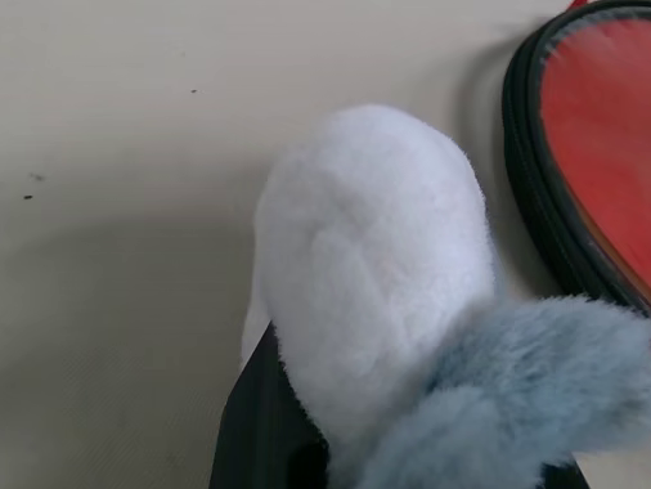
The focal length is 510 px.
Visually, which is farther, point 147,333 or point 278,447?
point 147,333

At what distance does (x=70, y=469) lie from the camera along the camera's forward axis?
0.349 feet

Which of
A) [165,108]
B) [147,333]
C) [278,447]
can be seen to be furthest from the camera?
[165,108]

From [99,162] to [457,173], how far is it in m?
0.110

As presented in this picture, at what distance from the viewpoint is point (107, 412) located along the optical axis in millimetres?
112

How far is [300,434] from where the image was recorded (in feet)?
0.200

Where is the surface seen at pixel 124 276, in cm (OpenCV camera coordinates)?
(-5.1, 0.8, 12.6)

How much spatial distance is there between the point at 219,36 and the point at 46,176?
0.256 ft

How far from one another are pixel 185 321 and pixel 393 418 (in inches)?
3.07

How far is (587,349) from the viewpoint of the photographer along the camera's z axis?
0.056 m

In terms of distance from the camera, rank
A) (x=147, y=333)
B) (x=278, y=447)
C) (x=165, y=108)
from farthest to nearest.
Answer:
(x=165, y=108), (x=147, y=333), (x=278, y=447)

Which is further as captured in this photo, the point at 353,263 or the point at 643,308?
the point at 643,308

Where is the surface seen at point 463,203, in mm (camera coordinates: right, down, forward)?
(18, -5, 66)

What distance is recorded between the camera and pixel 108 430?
11.1 centimetres

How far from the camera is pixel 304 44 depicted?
0.183 metres

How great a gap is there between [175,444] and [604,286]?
0.381ft

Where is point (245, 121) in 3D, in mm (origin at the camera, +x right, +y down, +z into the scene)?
(-26, -39, 161)

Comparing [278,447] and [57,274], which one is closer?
[278,447]

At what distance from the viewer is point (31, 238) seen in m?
0.125

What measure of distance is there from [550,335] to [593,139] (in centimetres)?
14.2

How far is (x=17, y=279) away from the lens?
0.394 feet

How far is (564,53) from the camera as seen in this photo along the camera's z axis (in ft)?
0.618

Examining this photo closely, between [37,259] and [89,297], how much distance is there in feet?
0.056
